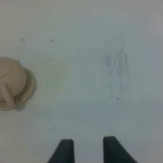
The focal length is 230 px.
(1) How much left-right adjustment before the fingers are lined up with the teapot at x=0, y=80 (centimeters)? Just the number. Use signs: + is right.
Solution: -13.2
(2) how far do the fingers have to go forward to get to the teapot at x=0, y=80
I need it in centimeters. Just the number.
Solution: 28.0
